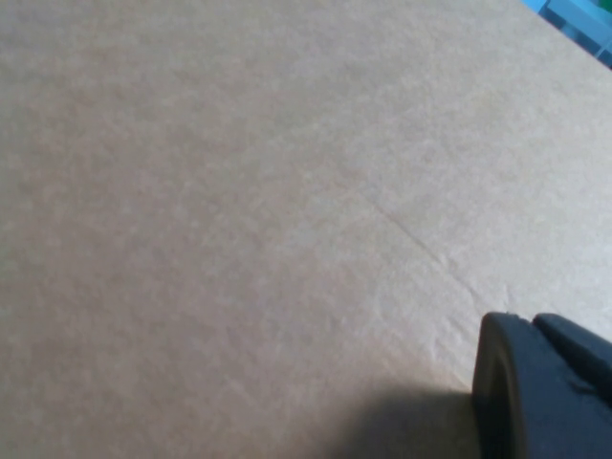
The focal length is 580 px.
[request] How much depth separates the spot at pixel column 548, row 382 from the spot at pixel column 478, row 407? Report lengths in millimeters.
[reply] 28 mm.
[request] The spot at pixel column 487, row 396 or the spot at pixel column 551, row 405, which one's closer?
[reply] The spot at pixel column 551, row 405.
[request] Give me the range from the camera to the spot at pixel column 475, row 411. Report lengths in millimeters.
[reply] 119 mm.
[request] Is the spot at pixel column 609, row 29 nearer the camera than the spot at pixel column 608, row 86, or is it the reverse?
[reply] The spot at pixel column 608, row 86.
